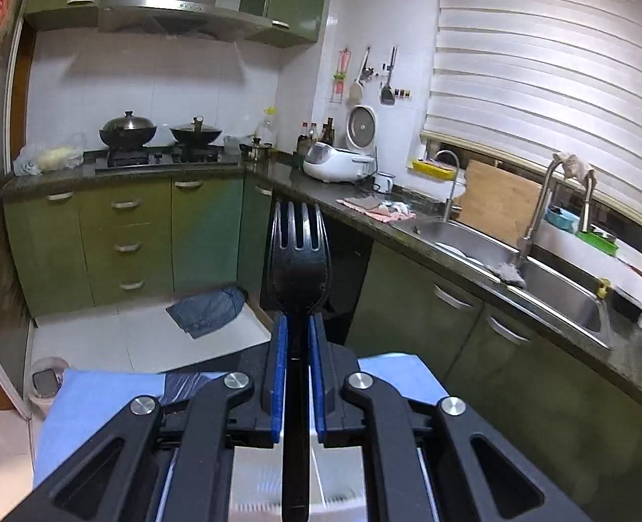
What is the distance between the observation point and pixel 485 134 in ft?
3.69

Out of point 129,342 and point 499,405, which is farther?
point 129,342

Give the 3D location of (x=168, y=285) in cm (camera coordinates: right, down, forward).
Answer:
(-84.1, 14.1, 150.5)

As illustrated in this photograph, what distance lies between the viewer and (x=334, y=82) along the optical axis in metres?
1.62

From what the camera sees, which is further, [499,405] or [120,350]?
[120,350]

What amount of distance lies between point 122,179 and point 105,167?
0.16 meters

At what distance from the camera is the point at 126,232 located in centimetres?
121.0

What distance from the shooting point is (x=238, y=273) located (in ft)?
5.82

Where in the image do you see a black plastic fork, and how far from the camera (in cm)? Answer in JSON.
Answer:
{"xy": [297, 262], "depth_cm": 12.3}

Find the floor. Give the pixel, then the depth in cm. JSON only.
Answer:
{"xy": [160, 340], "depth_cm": 131.5}

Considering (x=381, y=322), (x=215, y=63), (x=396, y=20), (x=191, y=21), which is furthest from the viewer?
(x=215, y=63)

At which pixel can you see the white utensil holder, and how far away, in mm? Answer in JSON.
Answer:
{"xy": [332, 481], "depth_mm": 288}

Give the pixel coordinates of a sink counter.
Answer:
[517, 266]

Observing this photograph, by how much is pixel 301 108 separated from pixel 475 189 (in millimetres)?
1214

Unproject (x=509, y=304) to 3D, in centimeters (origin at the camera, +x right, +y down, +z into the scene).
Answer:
(46.0, 10.9, 62.2)

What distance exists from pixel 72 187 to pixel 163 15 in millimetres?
955

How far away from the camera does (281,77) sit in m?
1.86

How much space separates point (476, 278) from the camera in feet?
2.32

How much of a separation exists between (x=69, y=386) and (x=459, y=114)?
5.346 feet

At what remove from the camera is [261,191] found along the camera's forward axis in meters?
1.40

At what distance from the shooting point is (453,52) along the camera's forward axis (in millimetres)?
1113
